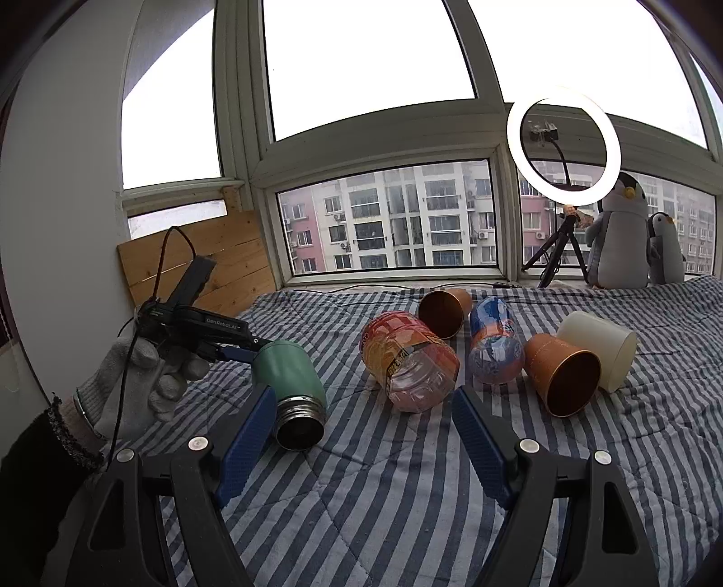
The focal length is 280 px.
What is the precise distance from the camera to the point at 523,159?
0.458m

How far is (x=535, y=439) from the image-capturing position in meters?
0.199

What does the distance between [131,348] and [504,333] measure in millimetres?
378

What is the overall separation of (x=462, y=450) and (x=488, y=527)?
0.266 feet

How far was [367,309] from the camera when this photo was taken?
1.818 ft

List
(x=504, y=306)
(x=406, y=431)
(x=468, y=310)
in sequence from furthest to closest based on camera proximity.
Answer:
(x=468, y=310), (x=504, y=306), (x=406, y=431)

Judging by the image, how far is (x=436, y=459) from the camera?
0.691ft

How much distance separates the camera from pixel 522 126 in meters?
0.416

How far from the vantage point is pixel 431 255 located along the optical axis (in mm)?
733

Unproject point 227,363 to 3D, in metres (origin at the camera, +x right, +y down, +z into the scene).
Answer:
(-0.229, 0.086, 0.431)

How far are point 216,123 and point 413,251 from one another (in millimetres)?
742

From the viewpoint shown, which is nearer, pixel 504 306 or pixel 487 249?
pixel 504 306

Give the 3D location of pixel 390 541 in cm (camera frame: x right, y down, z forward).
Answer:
(1.9, 16.0, 14.6)

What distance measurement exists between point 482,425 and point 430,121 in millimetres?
670

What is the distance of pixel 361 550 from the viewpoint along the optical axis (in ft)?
0.467

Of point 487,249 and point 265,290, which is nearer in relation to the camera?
point 487,249

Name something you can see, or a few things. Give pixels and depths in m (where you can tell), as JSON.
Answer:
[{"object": "orange juice bottle", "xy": [411, 361], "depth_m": 0.249}, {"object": "cream cup", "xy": [601, 343], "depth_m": 0.209}, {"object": "blue bottle", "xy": [495, 348], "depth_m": 0.271}, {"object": "striped quilt", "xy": [362, 497], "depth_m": 0.188}, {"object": "green metal cup", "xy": [289, 384]}, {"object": "tripod", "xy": [553, 253], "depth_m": 0.480}]

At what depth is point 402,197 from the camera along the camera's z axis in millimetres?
689
